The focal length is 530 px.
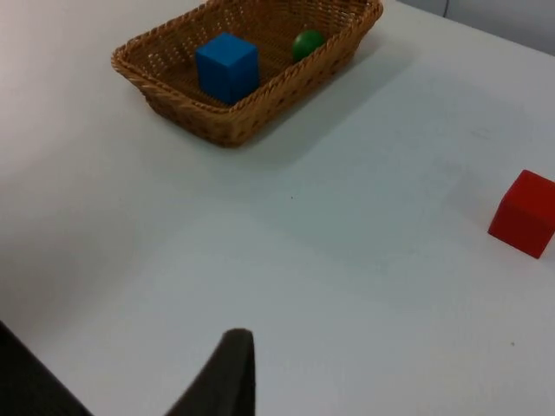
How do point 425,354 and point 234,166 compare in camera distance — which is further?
point 234,166

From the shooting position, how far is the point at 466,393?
39.5cm

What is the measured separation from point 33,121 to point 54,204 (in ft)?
0.47

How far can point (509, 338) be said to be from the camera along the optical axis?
42.3cm

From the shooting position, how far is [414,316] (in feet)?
1.43

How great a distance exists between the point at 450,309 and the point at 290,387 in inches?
5.88

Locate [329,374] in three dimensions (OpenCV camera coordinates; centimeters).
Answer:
(4.1, 11.6, 40.5)

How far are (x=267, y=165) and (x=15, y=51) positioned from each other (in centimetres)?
40.3

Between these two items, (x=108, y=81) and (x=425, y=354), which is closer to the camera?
(x=425, y=354)

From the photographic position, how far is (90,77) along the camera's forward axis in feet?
2.18

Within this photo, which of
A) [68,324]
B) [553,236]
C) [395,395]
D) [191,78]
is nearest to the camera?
[395,395]

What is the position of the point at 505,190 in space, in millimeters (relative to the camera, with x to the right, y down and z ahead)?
(227, -33, 528)

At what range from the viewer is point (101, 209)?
1.707ft

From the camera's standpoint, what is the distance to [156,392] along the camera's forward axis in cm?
39.8

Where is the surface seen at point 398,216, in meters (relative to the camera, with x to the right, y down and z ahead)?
(0.117, -0.007, 0.508)

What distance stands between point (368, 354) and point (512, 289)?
0.14 metres

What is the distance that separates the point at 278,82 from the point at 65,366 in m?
0.34

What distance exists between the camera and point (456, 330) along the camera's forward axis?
0.43 meters

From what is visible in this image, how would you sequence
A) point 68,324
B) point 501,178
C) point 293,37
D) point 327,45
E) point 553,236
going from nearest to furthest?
point 68,324 → point 553,236 → point 501,178 → point 327,45 → point 293,37

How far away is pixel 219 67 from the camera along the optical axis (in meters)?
0.57

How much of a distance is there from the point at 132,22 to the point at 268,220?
0.42 metres

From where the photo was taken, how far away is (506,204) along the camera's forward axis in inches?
17.85

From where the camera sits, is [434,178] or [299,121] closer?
[434,178]
